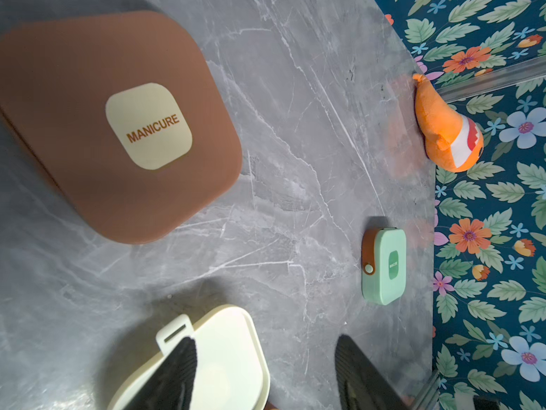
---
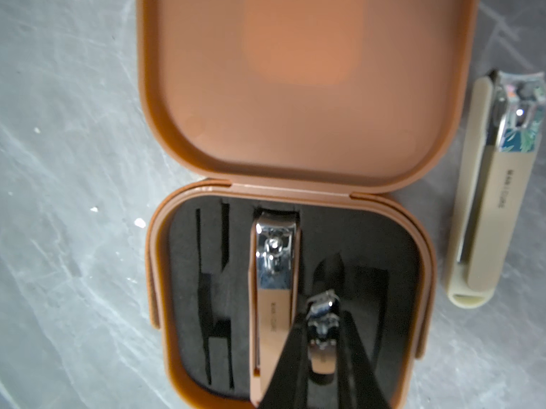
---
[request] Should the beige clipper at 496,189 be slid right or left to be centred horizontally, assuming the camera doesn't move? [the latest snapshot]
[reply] left
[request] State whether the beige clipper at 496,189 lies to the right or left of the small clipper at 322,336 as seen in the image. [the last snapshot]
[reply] right
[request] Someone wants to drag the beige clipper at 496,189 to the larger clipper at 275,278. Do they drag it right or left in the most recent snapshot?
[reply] left
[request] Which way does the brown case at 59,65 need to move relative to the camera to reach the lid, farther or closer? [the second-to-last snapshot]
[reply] farther
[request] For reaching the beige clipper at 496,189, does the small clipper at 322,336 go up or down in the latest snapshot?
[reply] up
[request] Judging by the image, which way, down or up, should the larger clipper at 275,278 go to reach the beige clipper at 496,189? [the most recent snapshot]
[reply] up
